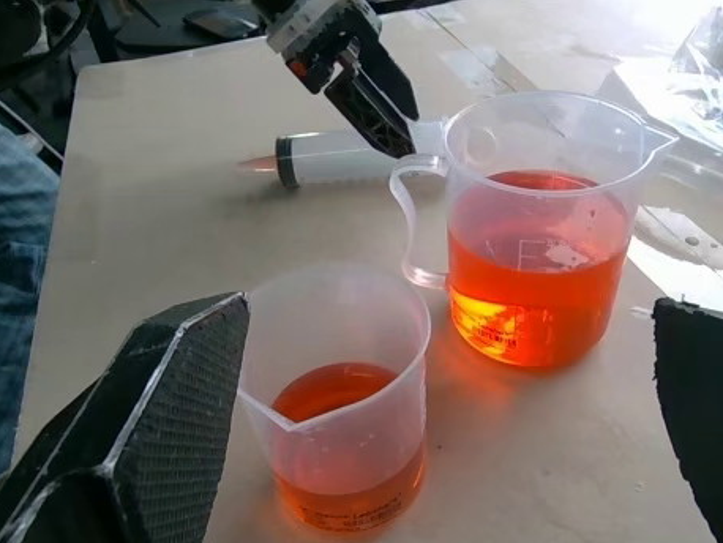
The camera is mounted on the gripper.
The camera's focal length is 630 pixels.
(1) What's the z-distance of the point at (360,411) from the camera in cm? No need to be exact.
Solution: 20cm
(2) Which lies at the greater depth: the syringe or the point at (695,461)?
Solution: The syringe
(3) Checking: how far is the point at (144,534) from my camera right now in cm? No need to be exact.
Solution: 6cm
